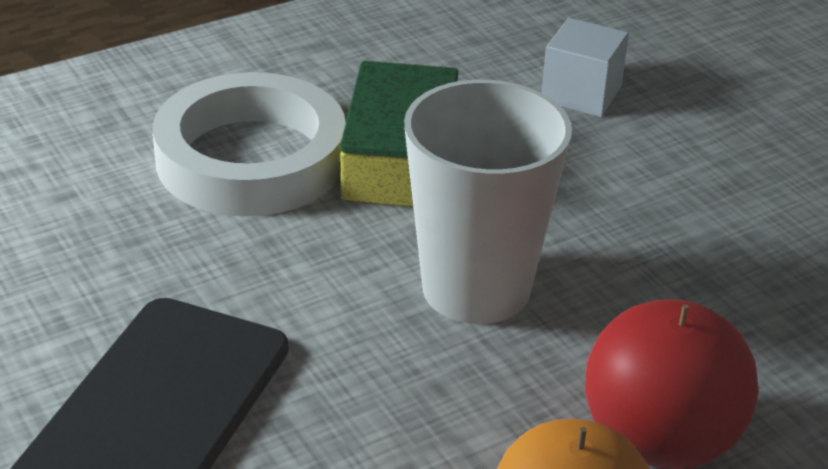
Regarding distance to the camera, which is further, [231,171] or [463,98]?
[231,171]

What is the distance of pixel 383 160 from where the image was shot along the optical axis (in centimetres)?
76.7

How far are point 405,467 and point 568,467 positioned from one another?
10.1 centimetres

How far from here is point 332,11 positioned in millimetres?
949

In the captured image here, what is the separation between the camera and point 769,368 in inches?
27.34

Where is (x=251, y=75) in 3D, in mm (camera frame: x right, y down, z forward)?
(-94, -91, 840)

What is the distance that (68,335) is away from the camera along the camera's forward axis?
699 millimetres

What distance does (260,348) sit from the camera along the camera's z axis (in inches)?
26.90

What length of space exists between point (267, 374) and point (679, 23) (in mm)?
419

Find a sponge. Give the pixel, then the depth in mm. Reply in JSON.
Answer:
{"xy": [383, 130], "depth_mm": 775}

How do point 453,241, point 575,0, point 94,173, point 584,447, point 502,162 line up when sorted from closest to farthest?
point 584,447, point 453,241, point 502,162, point 94,173, point 575,0

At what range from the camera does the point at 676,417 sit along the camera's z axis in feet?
1.968

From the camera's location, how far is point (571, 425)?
1.899ft

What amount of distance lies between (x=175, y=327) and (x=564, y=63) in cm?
29.2

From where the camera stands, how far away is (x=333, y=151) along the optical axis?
78.5cm

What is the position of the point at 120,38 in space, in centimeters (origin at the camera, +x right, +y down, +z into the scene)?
(-47.8, -31.9, 238.2)

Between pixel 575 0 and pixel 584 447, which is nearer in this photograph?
pixel 584 447

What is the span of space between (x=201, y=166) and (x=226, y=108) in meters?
0.077
